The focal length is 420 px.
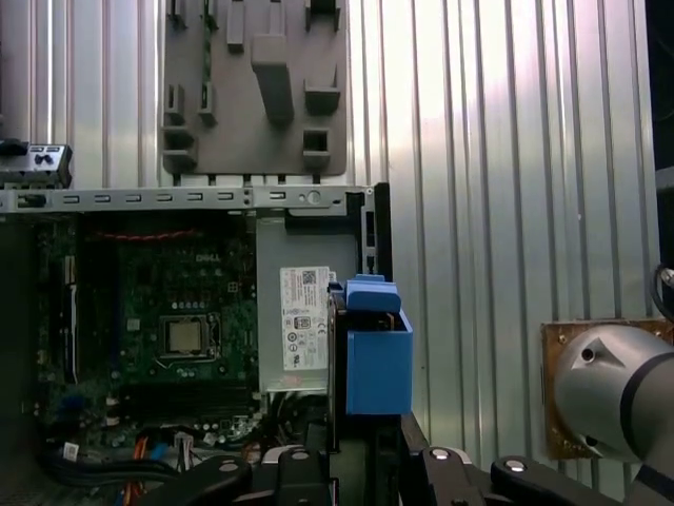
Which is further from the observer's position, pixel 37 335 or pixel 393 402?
pixel 37 335

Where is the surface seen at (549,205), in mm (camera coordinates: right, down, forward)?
(253, -64, 494)

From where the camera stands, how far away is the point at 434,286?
48.3 centimetres

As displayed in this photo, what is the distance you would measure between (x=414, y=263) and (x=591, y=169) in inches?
9.71

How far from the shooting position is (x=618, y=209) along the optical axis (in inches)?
19.67

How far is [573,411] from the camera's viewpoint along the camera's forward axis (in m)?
0.447

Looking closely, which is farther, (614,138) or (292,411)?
(614,138)

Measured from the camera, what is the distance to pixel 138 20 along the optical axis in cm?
47.5

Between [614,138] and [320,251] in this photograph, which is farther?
[614,138]

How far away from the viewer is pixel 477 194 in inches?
19.30

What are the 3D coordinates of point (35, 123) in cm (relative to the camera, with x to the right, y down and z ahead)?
(-34.1, -15.2, 46.4)

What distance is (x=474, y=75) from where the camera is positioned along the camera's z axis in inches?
19.55

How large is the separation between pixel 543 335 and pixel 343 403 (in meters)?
0.430

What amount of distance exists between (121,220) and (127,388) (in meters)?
0.217

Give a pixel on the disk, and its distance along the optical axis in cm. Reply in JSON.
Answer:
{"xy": [376, 359], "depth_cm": 12.1}

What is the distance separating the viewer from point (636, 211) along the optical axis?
50.1 cm

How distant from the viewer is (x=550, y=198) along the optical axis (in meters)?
0.495

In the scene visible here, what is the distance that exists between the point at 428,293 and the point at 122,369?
34.5cm
